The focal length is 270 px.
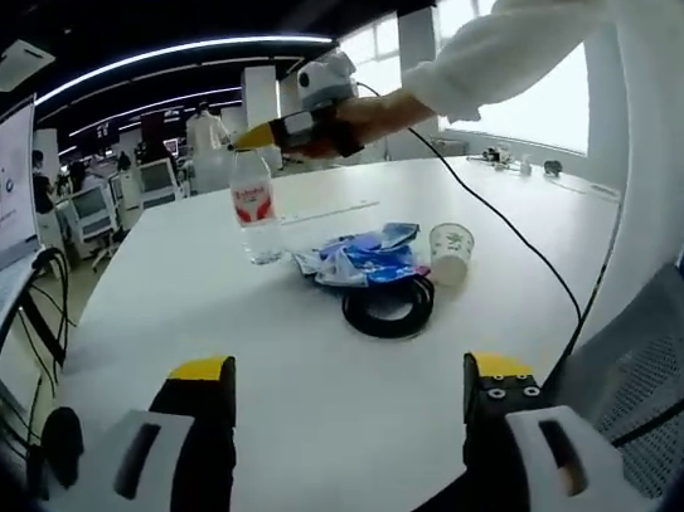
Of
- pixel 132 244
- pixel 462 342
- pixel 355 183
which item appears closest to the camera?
pixel 462 342

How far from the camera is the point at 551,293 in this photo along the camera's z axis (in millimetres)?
301

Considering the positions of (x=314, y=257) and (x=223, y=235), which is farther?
(x=223, y=235)

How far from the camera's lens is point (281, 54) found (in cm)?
432.1

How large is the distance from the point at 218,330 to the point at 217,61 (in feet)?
19.356

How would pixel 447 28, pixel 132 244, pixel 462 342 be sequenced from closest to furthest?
pixel 462 342, pixel 132 244, pixel 447 28

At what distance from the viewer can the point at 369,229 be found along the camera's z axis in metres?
0.553

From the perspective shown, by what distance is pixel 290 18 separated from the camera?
283.2cm

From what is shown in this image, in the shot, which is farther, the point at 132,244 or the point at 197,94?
the point at 197,94

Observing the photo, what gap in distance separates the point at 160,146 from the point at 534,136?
12.549ft

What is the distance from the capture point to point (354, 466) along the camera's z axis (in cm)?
15.5

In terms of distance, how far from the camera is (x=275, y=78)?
496.6 centimetres

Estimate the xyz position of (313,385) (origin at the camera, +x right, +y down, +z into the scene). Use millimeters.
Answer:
(-28, 123, 230)

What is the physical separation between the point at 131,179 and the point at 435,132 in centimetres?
517.3

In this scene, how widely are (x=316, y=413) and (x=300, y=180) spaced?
3.189ft

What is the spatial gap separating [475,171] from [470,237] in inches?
37.94

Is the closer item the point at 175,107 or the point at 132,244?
the point at 132,244

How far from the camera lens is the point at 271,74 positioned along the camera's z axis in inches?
192.54

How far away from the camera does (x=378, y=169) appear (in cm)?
118.1

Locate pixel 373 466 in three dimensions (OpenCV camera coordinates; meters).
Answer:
(0.022, 0.160, 0.154)

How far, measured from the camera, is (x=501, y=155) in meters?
1.471

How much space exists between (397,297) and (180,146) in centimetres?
367.6

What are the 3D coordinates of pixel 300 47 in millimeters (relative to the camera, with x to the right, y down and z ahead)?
(-876, -4163, 4075)
